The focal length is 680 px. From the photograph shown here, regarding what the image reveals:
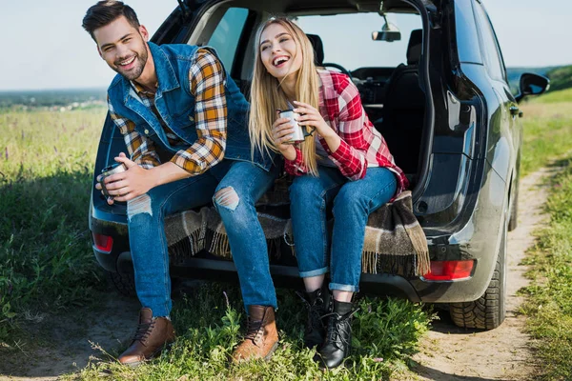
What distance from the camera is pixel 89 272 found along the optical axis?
3.83 metres

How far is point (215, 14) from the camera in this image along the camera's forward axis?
3.70 m

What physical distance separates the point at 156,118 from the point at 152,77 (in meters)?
0.18

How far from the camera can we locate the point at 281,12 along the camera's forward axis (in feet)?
14.3

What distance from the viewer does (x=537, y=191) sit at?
686 centimetres

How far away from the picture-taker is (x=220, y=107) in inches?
113

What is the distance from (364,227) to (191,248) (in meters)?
0.74

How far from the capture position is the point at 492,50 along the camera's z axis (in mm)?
3775

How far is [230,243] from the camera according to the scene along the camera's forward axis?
2.71 m

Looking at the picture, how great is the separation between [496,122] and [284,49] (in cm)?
94

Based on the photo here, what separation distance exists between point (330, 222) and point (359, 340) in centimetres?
56

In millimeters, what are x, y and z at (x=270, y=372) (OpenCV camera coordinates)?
(-60, 693, 2586)

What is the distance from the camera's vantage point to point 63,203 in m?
4.81

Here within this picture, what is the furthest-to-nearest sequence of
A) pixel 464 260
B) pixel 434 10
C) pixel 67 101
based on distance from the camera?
1. pixel 67 101
2. pixel 434 10
3. pixel 464 260

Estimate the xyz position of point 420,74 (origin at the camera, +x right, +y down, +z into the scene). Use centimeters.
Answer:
(57, -49, 289)

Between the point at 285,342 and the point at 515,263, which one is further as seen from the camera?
the point at 515,263

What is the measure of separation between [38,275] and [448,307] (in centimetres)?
205

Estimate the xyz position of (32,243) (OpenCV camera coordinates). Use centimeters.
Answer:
(-153, 32, 412)

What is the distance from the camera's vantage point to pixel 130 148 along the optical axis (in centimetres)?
306

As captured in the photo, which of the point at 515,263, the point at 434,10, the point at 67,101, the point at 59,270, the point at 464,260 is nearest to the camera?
the point at 464,260

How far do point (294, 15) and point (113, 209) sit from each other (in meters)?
2.13

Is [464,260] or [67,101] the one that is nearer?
[464,260]

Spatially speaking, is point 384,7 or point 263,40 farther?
point 384,7
